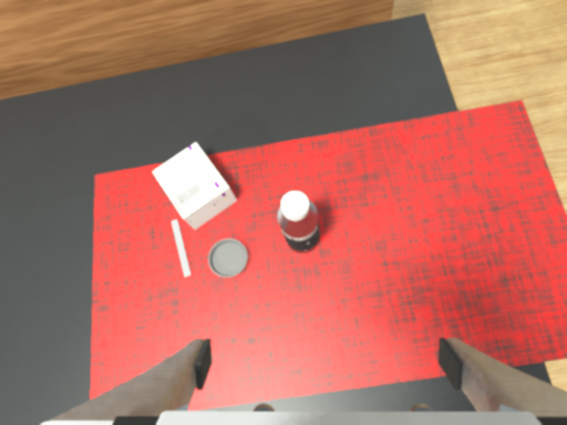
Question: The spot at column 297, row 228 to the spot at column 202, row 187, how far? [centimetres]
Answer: 16.1 cm

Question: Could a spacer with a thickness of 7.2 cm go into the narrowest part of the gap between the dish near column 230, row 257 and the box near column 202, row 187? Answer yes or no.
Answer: no

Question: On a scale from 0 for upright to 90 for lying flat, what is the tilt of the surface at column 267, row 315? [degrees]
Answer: 90 degrees

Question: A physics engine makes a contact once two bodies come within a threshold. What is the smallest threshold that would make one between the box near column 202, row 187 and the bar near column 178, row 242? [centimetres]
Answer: 1.3 cm

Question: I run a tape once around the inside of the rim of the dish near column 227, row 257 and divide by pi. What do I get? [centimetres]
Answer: 5.0 cm

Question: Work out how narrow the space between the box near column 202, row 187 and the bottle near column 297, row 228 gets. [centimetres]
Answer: 8.7 cm

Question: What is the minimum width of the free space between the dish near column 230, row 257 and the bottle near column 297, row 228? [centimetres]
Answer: 5.5 cm

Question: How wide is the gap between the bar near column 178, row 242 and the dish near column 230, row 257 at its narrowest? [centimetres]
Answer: 3.0 cm

